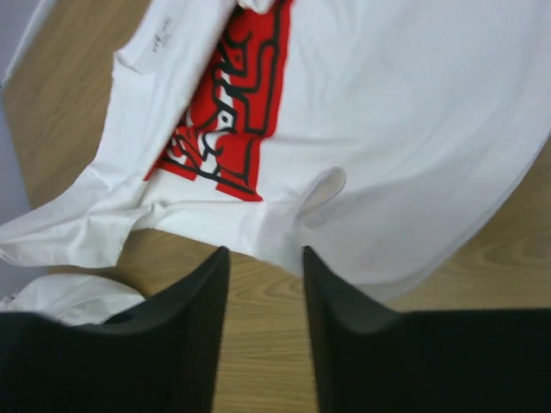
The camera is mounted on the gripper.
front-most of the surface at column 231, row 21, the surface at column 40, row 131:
the surface at column 231, row 21
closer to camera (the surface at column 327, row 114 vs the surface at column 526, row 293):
the surface at column 526, row 293
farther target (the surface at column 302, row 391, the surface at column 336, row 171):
the surface at column 302, row 391
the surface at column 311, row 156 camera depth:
30.7 centimeters
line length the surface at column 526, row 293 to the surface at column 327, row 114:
19.8 centimeters
